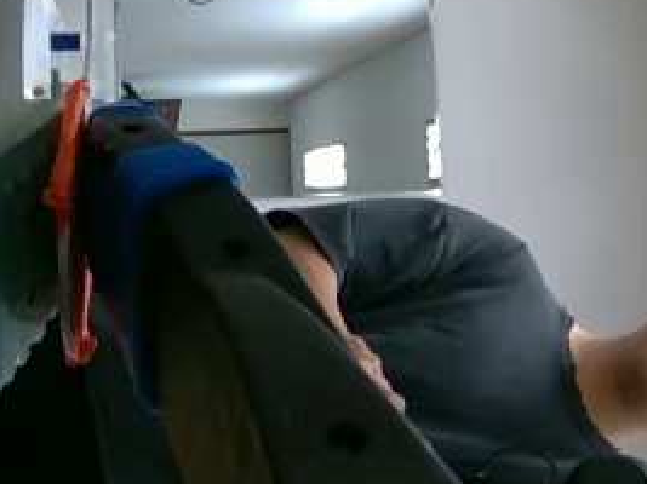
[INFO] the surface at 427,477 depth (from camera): 0.2 feet.
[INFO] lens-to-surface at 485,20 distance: 9.4 feet.
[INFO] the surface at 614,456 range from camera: 3.7 feet.
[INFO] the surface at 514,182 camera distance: 9.5 feet.
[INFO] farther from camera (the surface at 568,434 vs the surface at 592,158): The surface at 592,158.
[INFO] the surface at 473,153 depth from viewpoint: 9.4 feet.
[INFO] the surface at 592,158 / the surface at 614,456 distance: 6.3 feet.
